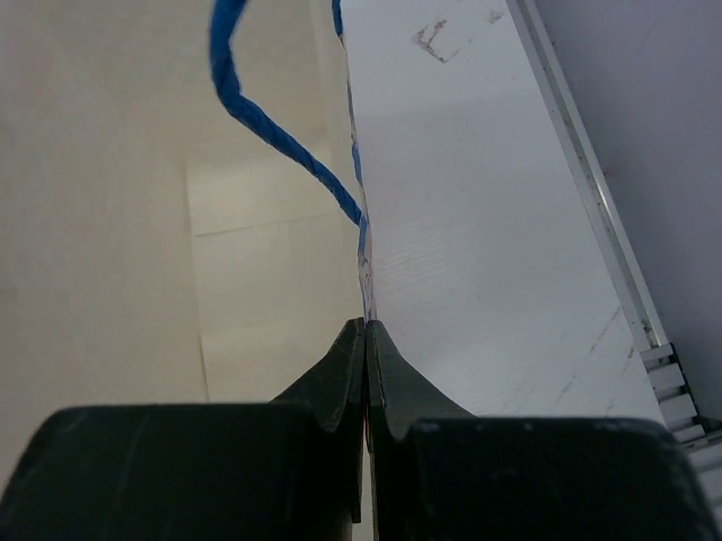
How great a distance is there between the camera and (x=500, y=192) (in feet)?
1.42

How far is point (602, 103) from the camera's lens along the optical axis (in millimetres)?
448

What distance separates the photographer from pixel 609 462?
32mm

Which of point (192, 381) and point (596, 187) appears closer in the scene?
point (192, 381)

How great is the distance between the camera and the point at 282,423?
35 millimetres

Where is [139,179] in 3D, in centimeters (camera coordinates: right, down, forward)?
(-22.4, -9.5, 42.7)

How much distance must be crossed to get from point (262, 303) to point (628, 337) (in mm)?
345

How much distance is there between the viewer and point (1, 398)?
35.3cm

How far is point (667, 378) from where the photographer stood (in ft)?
1.40

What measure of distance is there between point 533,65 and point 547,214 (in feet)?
0.58

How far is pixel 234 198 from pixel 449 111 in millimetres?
230

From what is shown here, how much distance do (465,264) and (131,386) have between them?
32.4 centimetres

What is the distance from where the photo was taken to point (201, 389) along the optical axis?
39.8cm

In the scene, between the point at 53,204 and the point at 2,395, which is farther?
the point at 53,204

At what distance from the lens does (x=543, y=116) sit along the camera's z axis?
1.467 feet

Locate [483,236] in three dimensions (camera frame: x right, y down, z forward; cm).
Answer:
(10.8, -4.0, 42.5)

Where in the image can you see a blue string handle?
(262, 125)
